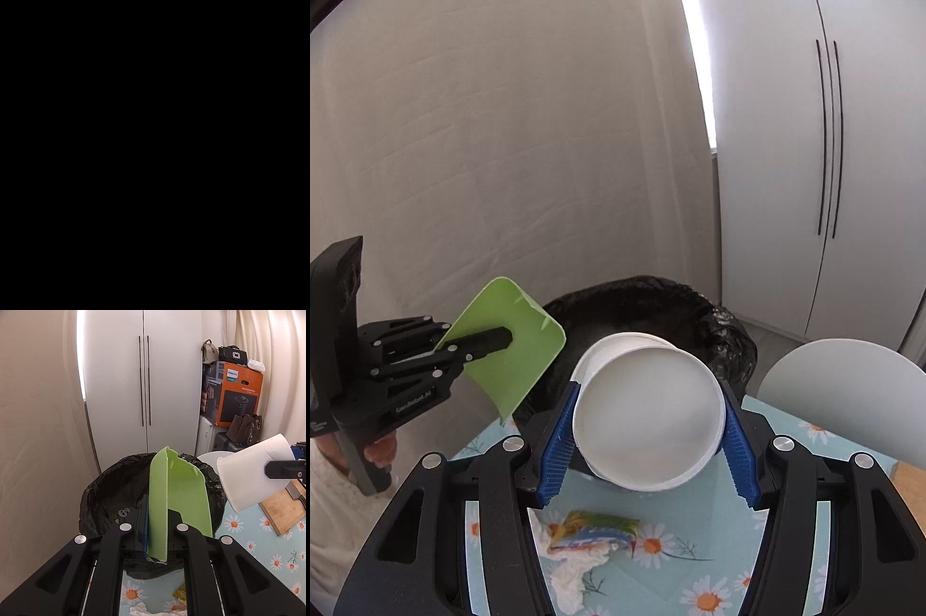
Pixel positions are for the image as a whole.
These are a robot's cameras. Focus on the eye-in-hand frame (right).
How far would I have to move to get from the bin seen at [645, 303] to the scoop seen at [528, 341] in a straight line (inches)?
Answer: 8.5 in
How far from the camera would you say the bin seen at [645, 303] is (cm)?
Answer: 39.2 cm
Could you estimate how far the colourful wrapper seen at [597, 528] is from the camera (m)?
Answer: 0.248 m
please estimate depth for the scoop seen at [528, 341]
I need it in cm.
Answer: 20.2 cm
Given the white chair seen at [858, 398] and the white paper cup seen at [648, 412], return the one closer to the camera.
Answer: The white paper cup
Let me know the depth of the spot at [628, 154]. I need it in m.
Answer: 0.747 m
